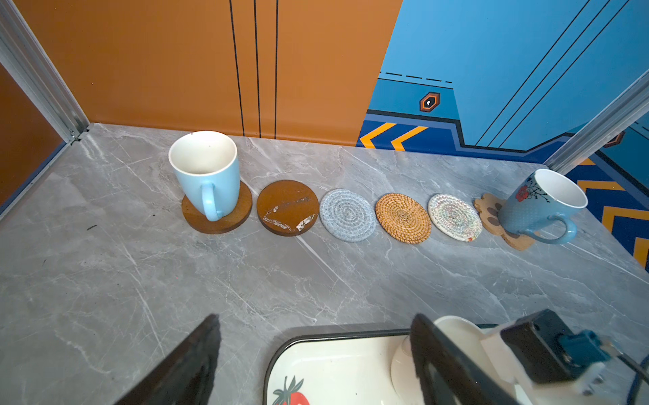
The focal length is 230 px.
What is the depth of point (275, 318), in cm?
29.8
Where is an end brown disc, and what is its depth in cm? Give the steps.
Pixel: (287, 201)
Edge pixels: (256, 208), (318, 208)
Span in the image = 318 - 256 = 62 px
Physical span ≈ 10.7 cm
Depth = focal length · physical span / span in the image = 230 · 10.7 / 62 = 39.7 cm
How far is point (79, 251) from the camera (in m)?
0.312
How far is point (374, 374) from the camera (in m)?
0.275
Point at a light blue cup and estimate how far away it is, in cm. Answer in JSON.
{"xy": [203, 159], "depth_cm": 33.8}
